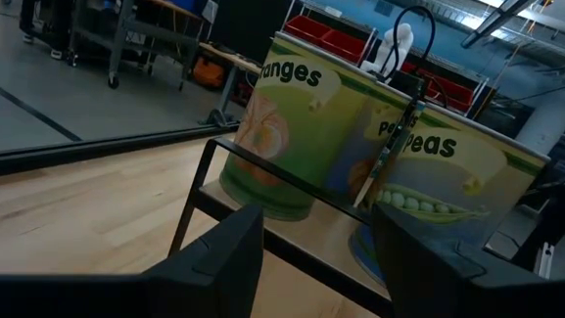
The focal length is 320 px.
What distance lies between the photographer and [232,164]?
0.20 m

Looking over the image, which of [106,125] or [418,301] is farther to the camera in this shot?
[106,125]

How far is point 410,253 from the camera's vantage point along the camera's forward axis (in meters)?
0.08

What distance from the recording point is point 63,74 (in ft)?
10.36

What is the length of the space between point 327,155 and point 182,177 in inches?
14.25

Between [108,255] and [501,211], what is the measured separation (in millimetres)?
321

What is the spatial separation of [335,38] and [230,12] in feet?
4.21

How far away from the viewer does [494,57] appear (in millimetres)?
4094

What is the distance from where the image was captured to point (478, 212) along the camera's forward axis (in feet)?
0.51

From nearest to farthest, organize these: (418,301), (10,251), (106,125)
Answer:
1. (418,301)
2. (10,251)
3. (106,125)

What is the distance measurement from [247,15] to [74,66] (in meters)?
1.97

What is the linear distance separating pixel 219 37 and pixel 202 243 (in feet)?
13.09

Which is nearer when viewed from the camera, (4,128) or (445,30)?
(4,128)

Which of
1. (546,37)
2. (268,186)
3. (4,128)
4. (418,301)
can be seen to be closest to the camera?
(418,301)

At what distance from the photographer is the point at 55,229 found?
0.31m

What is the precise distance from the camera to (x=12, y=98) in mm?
2332

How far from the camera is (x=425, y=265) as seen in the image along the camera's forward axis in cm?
7.1

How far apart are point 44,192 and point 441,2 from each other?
4715mm

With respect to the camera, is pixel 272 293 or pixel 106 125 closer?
pixel 272 293

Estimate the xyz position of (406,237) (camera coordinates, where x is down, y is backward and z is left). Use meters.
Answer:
(0.020, -0.079, -0.032)

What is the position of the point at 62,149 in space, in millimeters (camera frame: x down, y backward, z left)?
(-12, -407, 277)

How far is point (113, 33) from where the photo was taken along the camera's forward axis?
3.60m

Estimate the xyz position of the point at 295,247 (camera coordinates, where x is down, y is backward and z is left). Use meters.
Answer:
(0.049, -0.176, -0.007)
